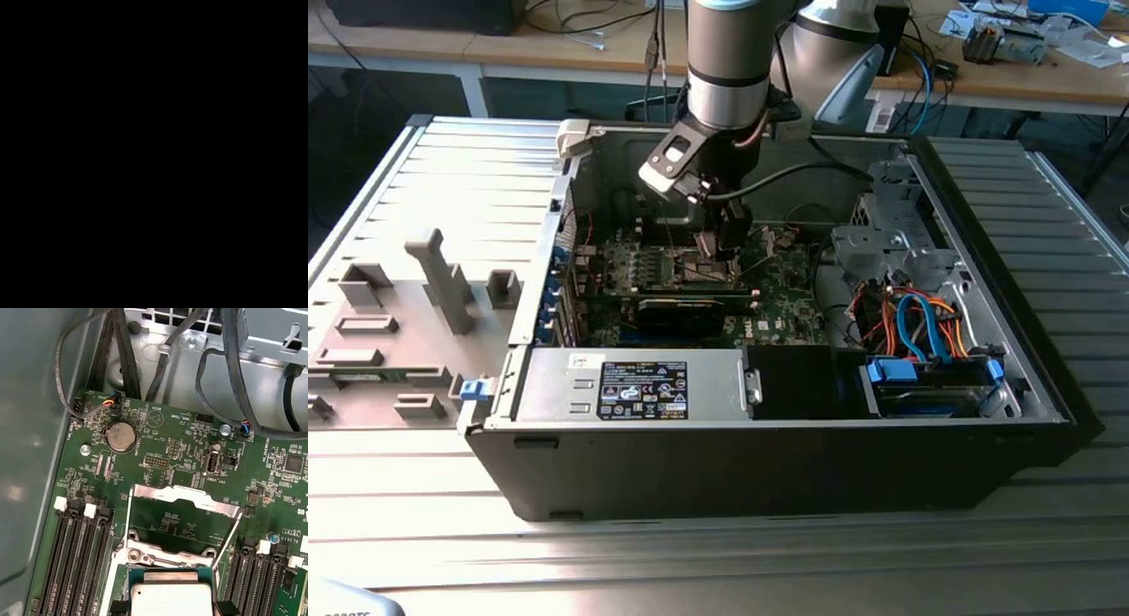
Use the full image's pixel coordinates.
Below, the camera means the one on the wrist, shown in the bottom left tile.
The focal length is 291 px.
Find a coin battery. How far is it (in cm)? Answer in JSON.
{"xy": [121, 436], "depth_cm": 20.2}
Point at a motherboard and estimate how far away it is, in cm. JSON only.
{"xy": [281, 492], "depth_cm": 20.1}
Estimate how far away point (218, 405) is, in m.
0.22
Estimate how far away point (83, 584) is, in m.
0.20
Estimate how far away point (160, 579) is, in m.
0.15
